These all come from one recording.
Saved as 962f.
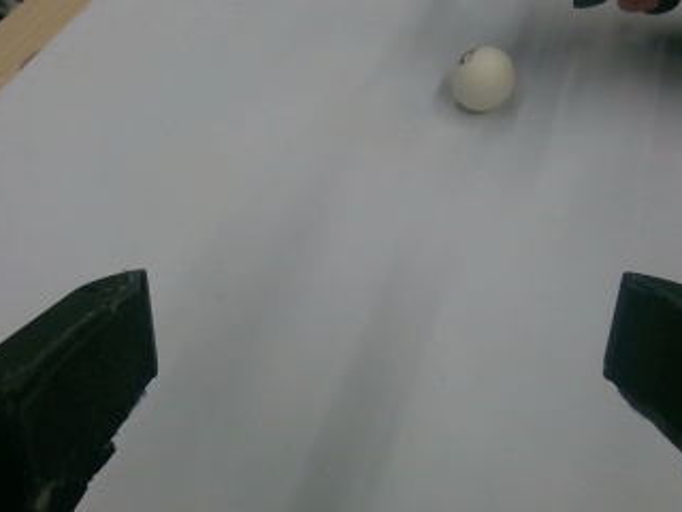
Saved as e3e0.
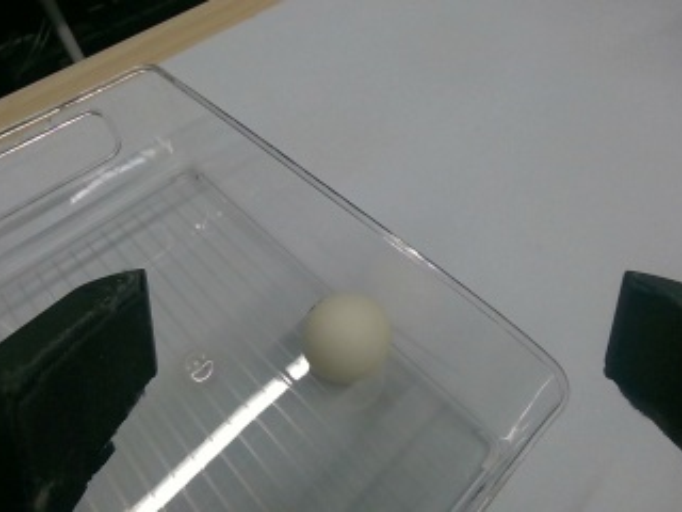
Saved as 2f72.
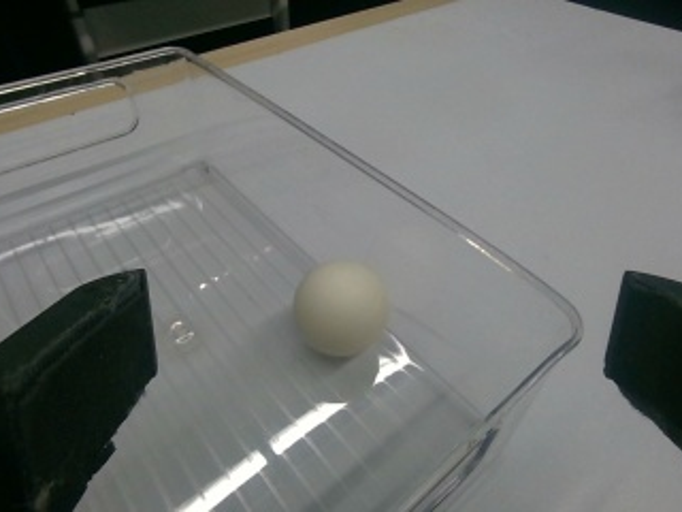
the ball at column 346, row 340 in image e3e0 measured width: 1.6 inches
